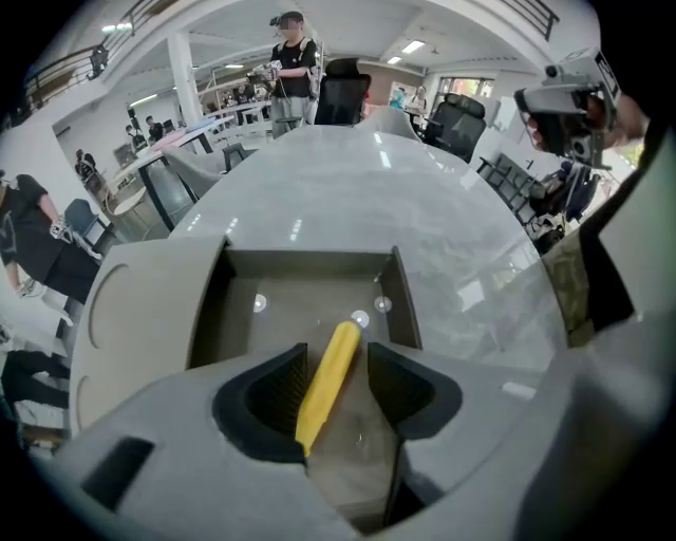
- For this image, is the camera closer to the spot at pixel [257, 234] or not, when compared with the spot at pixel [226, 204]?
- yes
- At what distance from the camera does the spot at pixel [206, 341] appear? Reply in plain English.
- In this image, the depth of the spot at pixel [206, 341] is roughly 3.9 inches.
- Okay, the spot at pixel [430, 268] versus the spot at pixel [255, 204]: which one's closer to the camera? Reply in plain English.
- Looking at the spot at pixel [430, 268] and the spot at pixel [255, 204], what sits nearer the lens is the spot at pixel [430, 268].
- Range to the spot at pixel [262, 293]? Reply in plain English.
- The spot at pixel [262, 293] sits 4.4 inches from the camera.
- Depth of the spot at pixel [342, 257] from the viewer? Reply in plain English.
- From the viewpoint of this photo, the spot at pixel [342, 257] is 4.5 inches away.
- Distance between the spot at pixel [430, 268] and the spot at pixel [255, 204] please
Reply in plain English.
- From the spot at pixel [430, 268] to the spot at pixel [255, 204] it is 9.4 inches.
